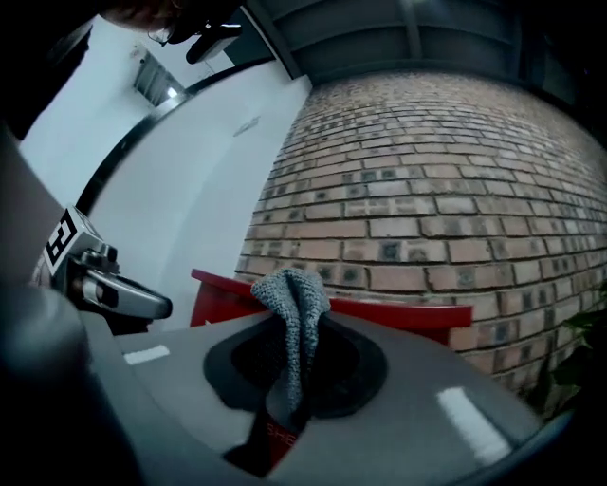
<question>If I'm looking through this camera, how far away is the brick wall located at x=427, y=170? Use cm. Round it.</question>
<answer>Approx. 32 cm</answer>
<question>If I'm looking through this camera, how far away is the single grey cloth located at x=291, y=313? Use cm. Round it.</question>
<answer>Approx. 9 cm</answer>
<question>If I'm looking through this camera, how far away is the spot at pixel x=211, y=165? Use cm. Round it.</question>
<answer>Approx. 53 cm</answer>
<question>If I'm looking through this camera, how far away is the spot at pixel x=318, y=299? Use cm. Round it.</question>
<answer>Approx. 9 cm</answer>
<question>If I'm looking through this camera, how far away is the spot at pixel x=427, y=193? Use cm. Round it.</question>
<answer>Approx. 30 cm</answer>
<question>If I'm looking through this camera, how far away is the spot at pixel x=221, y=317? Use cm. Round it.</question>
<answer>Approx. 17 cm</answer>
